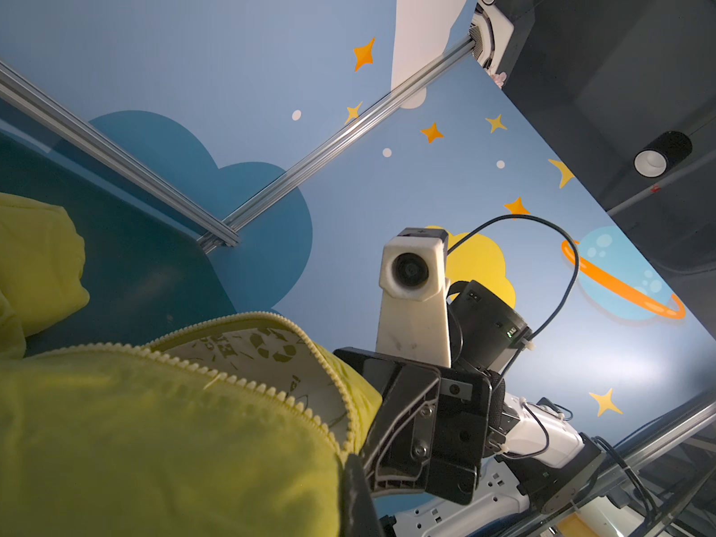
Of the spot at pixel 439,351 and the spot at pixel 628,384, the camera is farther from the spot at pixel 628,384.
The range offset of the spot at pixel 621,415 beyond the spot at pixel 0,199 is 494 millimetres.
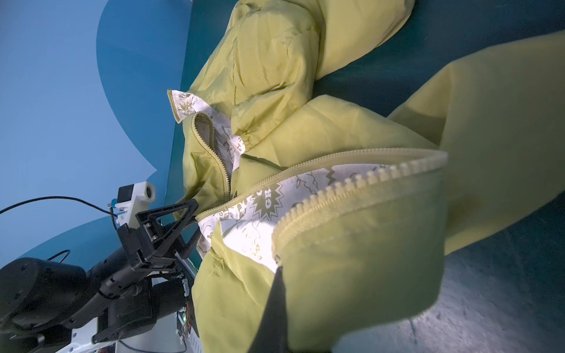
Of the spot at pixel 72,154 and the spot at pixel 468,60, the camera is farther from the spot at pixel 72,154.
